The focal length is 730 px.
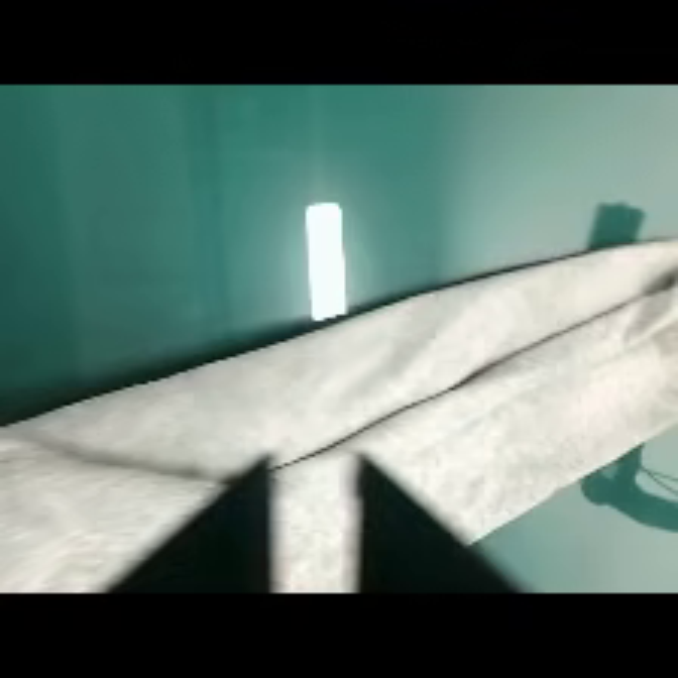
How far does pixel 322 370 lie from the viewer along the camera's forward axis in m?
0.32

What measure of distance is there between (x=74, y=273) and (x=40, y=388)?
0.145ft

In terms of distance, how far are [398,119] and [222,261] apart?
0.12 metres

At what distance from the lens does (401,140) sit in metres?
0.36

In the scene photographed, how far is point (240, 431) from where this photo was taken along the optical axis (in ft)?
0.98

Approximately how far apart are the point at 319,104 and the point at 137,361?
143mm

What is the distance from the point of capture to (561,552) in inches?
20.25

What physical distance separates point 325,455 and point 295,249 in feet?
0.31

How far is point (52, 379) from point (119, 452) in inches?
1.44

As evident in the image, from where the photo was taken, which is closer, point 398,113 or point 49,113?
point 49,113

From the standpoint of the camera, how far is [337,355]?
1.080 feet

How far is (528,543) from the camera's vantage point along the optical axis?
0.49 m

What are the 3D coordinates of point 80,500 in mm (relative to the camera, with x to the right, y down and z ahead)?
(-84, 53, 258)

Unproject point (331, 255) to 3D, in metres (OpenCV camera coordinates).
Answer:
(0.007, -0.045, 0.345)

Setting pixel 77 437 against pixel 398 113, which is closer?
pixel 77 437

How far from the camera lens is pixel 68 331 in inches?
10.67

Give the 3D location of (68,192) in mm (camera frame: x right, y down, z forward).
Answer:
(-90, -58, 264)

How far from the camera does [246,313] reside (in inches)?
12.60

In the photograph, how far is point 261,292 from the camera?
324 mm

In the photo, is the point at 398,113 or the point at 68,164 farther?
the point at 398,113

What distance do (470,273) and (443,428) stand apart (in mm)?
98
